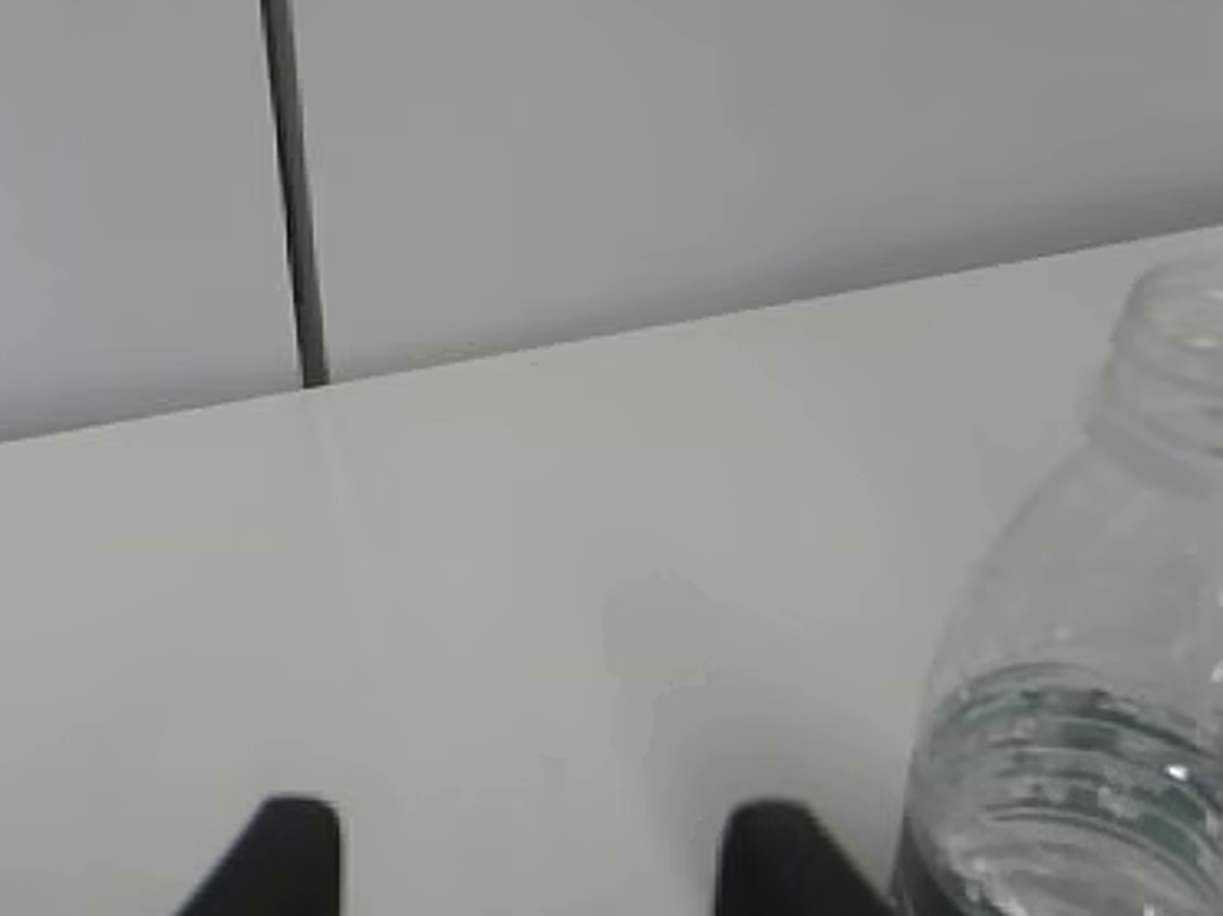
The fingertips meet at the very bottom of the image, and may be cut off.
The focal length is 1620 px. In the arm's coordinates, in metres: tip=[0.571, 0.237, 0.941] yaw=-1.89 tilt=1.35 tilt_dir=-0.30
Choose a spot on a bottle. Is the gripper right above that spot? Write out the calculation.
Bottle: at (1145, 736)
Spot straight below the gripper: below the image
Error right in the image ≈ 0.081 m
Error up in the image ≈ 0.081 m
Image right, in the arm's axes = (cos(yaw), sin(yaw)) = (cos(-1.89), sin(-1.89)) = (-0.314, -0.949)
Image up, in the arm's axes = (-sin(yaw), cos(yaw)) = (0.949, -0.314)
Move = error right · image right + error up · image up = 0.081 · (-0.314, -0.949) + 0.081 · (0.949, -0.314) = (0.051, -0.102) m
New position = tip + move = (0.571, 0.237) + (0.051, -0.102) = (0.622, 0.135) m
Distance to move = √(0.051² + (-0.102)²) = 0.114 m
Lined up (within 0.02 m)? 0.114 ≥ 0.02, so no
